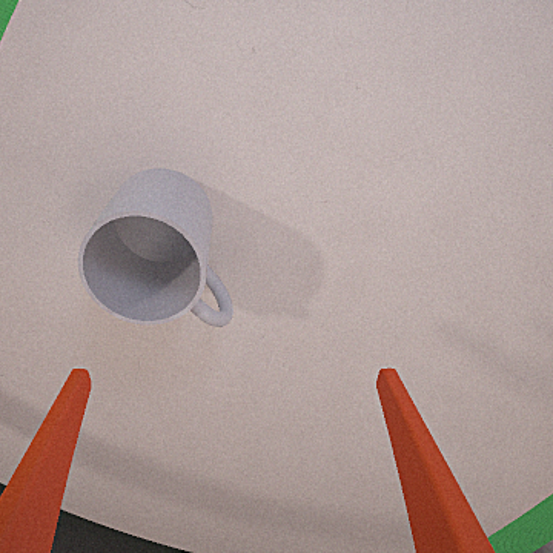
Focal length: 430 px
> the 3d offset from hand to the point at 174,406 in hand frame
Roughly is fine. Use a full sentence.
The TCP reaches the point at 174,406 after a tool-frame translation of 2 inches left, 9 inches down and 7 inches forward.
> How far from the tips of my gripper is the point at 206,6? Roughly is fine. Use a full sentence.
Measured at the fingertips, my distance to the point at 206,6 is 9 inches.
> Report fingertip-to-mug seen at 152,252 range. Roughly is fine. Use a full sentence.
From the end effector fingertips to the mug seen at 152,252 it is 8 inches.
> My fingers need to get to the point at 340,92. Left or right, up or down, forward or back, by how much each? Roughly is fine. Use a full sentence.
The gripper-frame move from the fingertips to the point at 340,92 is 3 inches right, 3 inches up and 7 inches forward.
